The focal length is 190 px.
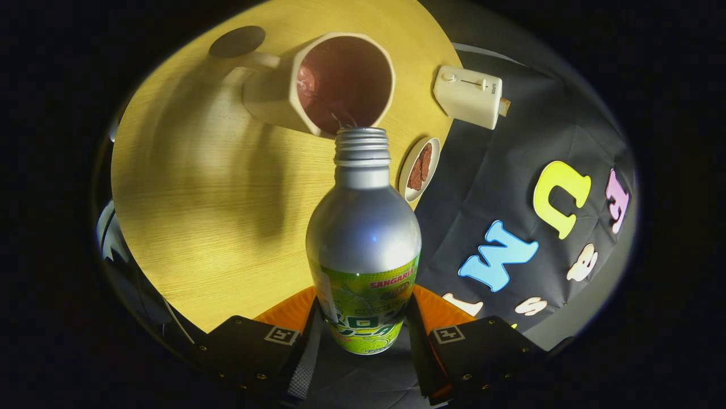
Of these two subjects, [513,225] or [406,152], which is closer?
[406,152]

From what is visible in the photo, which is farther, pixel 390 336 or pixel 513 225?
pixel 513 225

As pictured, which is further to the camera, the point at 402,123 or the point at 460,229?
the point at 460,229

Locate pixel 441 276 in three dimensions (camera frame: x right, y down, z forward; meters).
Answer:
(0.359, 0.359, 0.799)

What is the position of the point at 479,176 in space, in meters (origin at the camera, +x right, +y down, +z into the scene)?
(0.454, -0.163, 0.642)

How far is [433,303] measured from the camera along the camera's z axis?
0.103 metres

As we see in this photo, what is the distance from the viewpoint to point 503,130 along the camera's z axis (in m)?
0.536

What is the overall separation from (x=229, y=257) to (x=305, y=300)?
0.188 meters

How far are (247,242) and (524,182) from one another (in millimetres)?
885

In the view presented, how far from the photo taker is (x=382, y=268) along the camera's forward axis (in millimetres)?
80

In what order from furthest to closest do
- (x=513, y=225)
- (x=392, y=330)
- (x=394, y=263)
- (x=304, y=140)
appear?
(x=513, y=225)
(x=304, y=140)
(x=392, y=330)
(x=394, y=263)

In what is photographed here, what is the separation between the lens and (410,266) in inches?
3.52

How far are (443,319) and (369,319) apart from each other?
0.144ft

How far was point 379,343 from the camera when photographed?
0.113m

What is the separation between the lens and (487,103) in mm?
277

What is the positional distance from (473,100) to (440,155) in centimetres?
42.2

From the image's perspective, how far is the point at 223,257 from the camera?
0.202 m

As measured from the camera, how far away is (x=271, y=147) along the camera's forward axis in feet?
0.627

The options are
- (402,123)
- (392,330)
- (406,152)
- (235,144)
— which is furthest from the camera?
(406,152)

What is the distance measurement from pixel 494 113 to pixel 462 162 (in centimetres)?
37.2

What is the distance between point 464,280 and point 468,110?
0.797 metres

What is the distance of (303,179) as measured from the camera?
0.254 m

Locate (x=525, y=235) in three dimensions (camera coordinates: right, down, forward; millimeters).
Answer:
(668, 113, 567)
